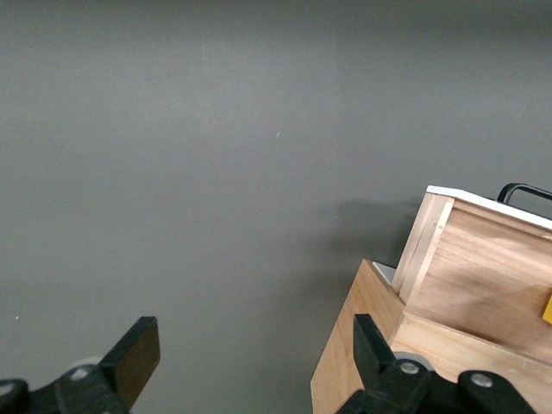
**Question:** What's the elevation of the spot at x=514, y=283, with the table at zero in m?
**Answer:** 0.126

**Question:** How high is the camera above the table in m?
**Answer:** 0.555

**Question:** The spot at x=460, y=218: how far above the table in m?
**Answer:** 0.122

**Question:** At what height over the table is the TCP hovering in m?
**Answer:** 0.405

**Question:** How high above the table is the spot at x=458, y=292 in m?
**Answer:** 0.124

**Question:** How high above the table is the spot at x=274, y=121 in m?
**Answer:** 0.000

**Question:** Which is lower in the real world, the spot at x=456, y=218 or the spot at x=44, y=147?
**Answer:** spot at x=44, y=147

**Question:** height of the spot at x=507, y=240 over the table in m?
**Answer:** 0.123

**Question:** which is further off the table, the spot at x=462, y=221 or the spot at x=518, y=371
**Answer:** spot at x=518, y=371

